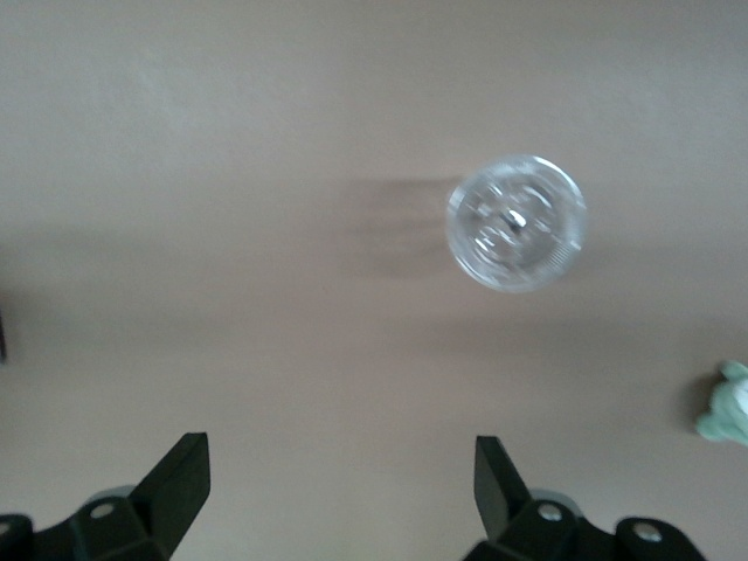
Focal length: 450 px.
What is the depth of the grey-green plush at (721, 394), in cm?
50.8
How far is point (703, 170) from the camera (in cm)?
45.6
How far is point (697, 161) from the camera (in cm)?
45.4
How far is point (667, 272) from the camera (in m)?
0.485
